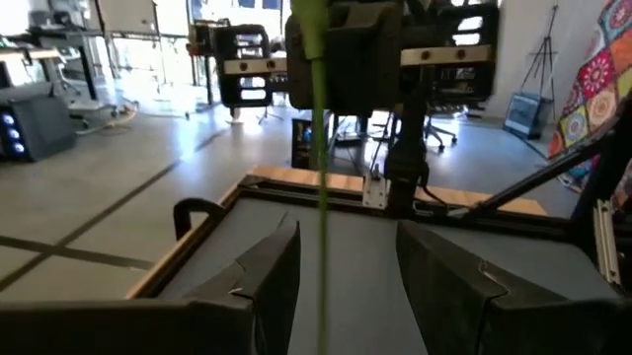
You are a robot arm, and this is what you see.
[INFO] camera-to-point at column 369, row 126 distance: 364.6 centimetres
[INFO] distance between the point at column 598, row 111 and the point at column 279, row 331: 372.9 centimetres
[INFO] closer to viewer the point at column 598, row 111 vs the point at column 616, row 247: the point at column 616, row 247
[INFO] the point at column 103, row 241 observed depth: 186.9 centimetres
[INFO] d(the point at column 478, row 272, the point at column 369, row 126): 367.4 centimetres
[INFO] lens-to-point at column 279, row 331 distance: 7.6 centimetres
